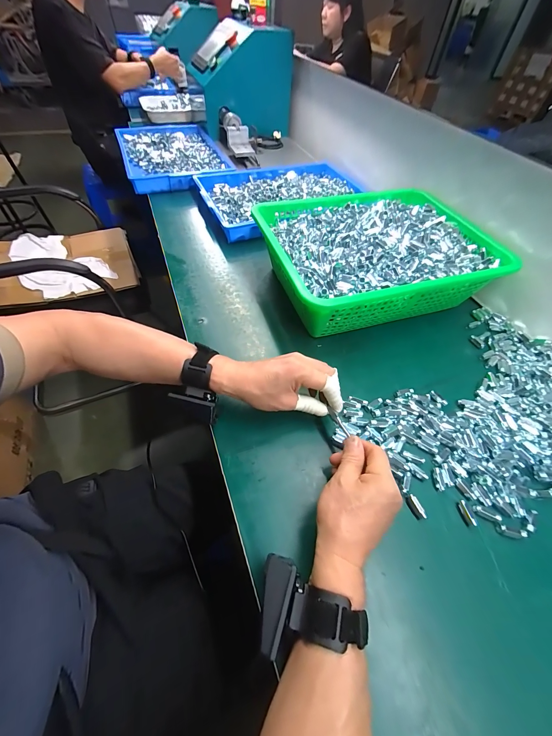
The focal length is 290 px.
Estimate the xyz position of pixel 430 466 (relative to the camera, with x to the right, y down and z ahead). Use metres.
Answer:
(0.201, 0.128, 0.373)

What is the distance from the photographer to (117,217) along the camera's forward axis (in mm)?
1613

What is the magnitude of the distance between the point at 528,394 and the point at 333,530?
380mm

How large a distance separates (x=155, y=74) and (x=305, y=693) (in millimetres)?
1833

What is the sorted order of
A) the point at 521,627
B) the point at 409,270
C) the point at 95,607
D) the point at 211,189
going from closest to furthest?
1. the point at 521,627
2. the point at 95,607
3. the point at 409,270
4. the point at 211,189

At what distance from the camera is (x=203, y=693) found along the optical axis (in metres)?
0.364

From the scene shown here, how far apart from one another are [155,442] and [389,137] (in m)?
1.239

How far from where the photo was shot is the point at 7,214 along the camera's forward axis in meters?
1.731

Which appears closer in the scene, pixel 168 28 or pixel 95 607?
pixel 95 607

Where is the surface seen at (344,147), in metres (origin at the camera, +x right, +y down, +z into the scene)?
(0.201, -0.651, 0.848)

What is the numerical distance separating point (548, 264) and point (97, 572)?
851mm

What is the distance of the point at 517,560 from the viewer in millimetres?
315

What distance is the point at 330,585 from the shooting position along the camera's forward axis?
245mm

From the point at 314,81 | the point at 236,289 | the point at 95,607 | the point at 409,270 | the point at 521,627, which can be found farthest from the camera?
the point at 314,81

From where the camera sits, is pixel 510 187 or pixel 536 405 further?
pixel 510 187

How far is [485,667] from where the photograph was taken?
0.268 meters

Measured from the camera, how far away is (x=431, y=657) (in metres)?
0.269

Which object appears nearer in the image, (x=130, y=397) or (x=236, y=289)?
(x=236, y=289)

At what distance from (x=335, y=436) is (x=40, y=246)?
1.282m

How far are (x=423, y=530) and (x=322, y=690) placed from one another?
0.190 metres

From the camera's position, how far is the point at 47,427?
1.158 m

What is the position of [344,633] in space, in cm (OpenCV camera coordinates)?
(5.4, 20.9, 22.7)

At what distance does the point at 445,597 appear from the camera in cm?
29.6
